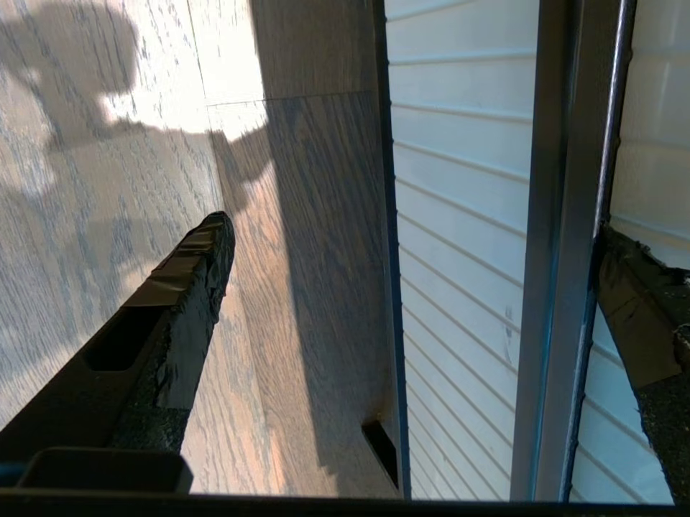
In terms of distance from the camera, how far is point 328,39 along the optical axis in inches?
13.83

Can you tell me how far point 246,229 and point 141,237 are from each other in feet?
0.251

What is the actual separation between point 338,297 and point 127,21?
0.263 metres

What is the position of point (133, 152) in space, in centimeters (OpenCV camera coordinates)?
(-14.9, -7.5, 33.2)

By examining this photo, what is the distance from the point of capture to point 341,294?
42.6cm

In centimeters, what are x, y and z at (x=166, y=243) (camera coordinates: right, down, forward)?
(-13.6, -1.1, 35.9)

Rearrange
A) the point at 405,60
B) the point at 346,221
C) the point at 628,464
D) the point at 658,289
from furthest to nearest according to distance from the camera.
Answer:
the point at 346,221
the point at 405,60
the point at 628,464
the point at 658,289

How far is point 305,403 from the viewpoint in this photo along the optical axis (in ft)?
1.480

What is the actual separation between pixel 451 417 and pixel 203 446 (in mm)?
263

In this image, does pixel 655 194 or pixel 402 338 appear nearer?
pixel 655 194

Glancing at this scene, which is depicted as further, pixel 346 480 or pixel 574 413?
pixel 346 480

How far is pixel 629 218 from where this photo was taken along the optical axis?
0.121 meters

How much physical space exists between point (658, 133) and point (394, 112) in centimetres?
16.1

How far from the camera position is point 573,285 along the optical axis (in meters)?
0.131

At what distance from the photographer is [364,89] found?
37.3 centimetres

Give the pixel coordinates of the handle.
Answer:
(563, 252)

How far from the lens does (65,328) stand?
13.94 inches

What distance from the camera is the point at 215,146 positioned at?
349 mm
